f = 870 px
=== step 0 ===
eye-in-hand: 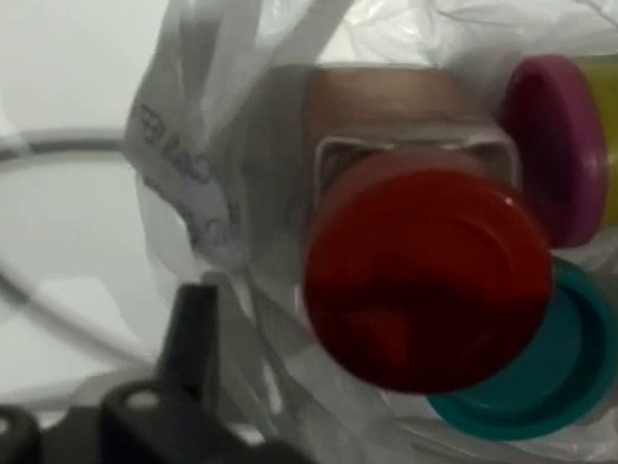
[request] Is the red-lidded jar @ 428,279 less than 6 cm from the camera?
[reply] No.
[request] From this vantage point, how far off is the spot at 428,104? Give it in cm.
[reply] 19.3
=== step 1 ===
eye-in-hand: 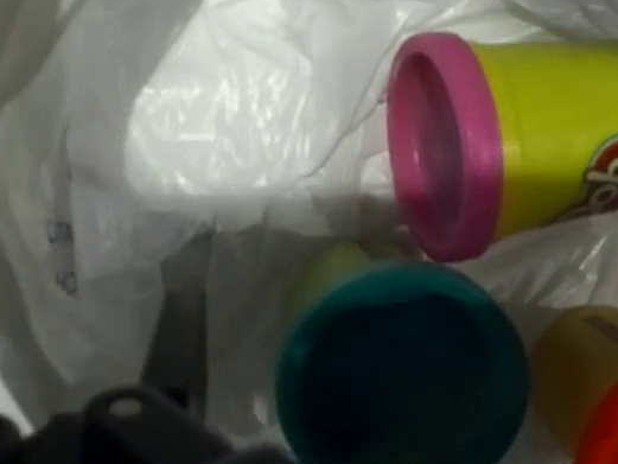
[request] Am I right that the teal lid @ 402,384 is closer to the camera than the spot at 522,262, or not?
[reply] Yes.
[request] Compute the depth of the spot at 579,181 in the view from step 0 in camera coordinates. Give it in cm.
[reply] 20.8
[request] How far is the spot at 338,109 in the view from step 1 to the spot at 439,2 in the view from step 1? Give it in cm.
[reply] 3.4
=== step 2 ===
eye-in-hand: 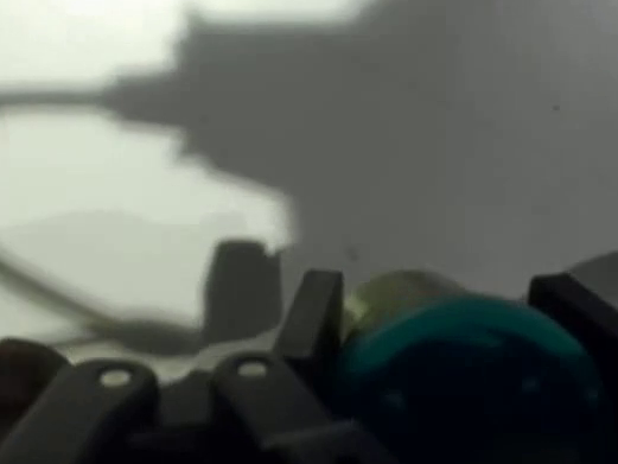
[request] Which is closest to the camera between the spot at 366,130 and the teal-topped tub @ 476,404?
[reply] teal-topped tub @ 476,404
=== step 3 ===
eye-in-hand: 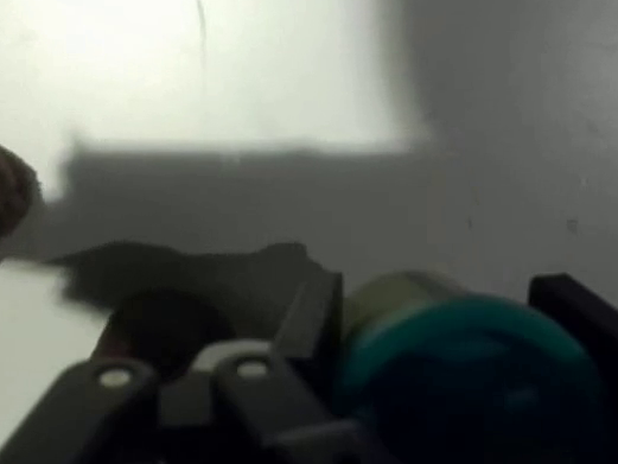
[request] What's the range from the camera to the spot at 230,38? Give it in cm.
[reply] 21.5
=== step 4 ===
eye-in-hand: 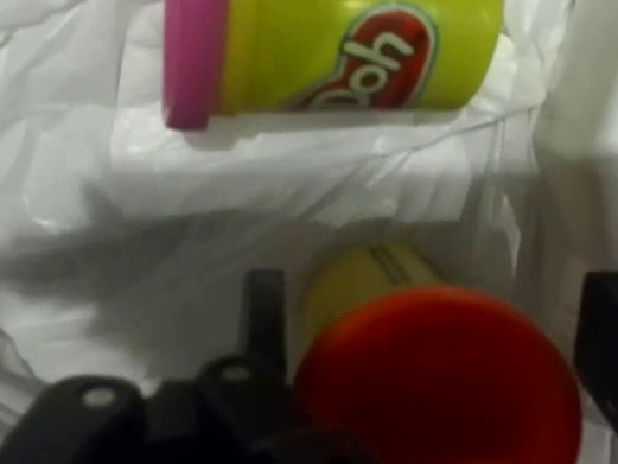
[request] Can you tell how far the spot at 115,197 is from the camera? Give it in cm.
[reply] 18.7
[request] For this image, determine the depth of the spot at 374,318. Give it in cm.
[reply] 14.6
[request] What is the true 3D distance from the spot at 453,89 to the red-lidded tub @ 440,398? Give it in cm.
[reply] 5.4
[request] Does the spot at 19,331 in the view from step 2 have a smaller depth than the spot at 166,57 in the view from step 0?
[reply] No.
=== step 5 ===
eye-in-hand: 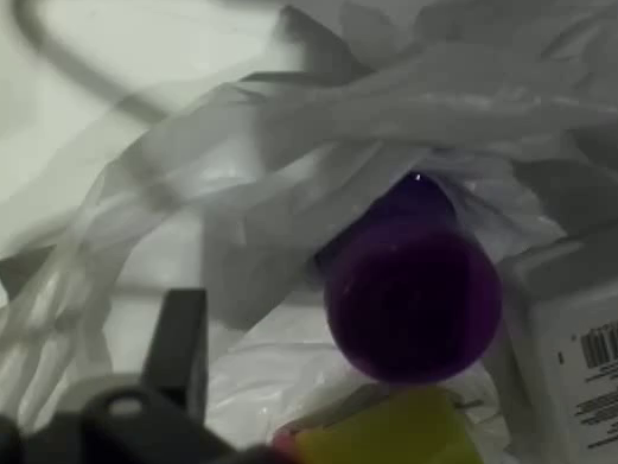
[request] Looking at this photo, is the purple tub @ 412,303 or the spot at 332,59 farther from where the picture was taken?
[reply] spot at 332,59
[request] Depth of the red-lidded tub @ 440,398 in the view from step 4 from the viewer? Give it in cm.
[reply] 15.1
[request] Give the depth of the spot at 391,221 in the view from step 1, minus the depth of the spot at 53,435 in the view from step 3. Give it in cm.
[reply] 11.1
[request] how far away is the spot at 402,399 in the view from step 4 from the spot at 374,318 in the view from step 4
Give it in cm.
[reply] 1.5
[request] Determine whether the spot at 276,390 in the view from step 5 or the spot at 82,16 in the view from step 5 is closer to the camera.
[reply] spot at 82,16 in the view from step 5
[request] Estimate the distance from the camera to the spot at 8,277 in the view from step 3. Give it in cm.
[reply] 21.8
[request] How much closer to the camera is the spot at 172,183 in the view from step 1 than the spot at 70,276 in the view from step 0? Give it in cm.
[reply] 6.1
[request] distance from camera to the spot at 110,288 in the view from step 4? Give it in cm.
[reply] 19.4
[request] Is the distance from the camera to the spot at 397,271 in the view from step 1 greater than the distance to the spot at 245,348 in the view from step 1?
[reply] No.
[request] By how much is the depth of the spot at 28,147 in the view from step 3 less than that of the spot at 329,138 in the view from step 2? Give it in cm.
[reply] 4.0
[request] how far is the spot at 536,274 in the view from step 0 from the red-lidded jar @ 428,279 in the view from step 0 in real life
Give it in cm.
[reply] 1.8
